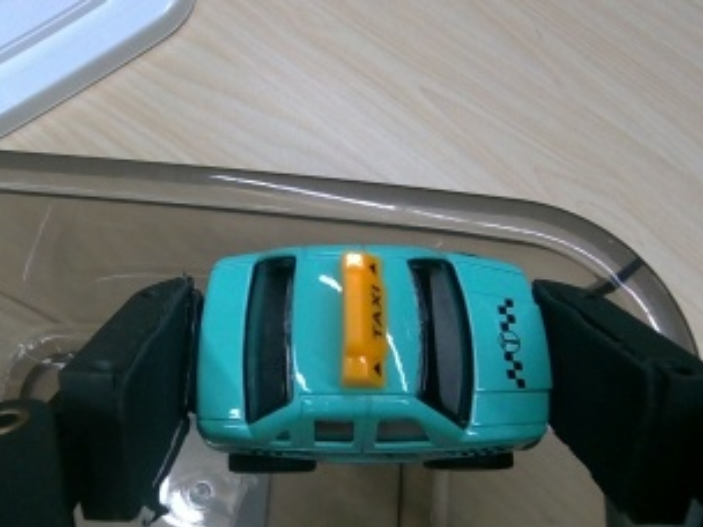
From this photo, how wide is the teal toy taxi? 1.4 in
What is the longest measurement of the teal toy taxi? 2.3 in
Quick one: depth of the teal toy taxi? 3.0 in
